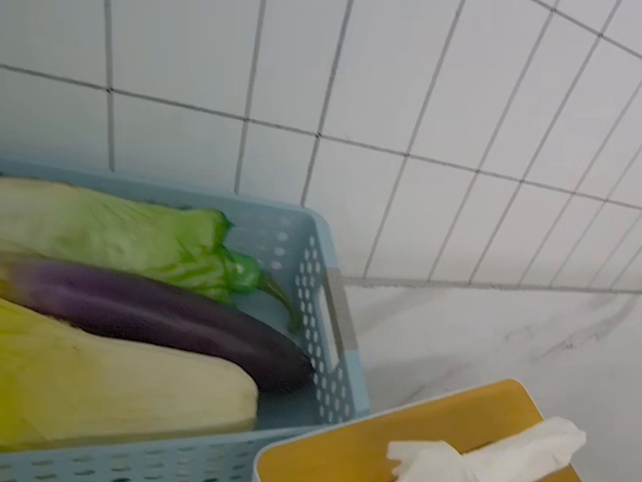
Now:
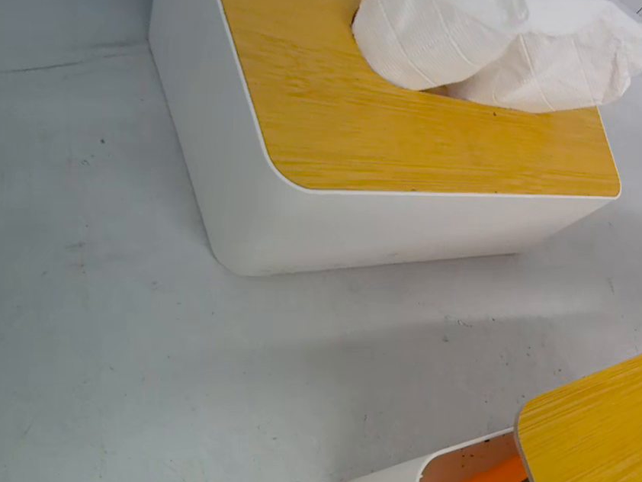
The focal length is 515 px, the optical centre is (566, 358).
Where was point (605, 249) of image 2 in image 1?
out of view
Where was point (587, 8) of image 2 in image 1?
[521, 451]
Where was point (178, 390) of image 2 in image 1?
out of view
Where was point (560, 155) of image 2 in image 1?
out of view
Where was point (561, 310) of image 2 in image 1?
out of view
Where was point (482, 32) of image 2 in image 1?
out of view
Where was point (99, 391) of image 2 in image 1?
out of view
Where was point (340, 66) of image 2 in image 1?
out of view
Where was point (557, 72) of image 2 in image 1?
out of view
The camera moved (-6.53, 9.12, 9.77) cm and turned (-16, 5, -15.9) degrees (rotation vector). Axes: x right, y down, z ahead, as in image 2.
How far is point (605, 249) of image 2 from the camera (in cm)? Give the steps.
Match in image 1: out of view, so can't triangulate
Depth ≈ 46.9 cm
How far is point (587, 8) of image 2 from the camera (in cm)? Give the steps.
Match in image 1: (521, 451)
Lens distortion: small, but non-square pixels can throw off triangulation
Depth ≈ 21.7 cm
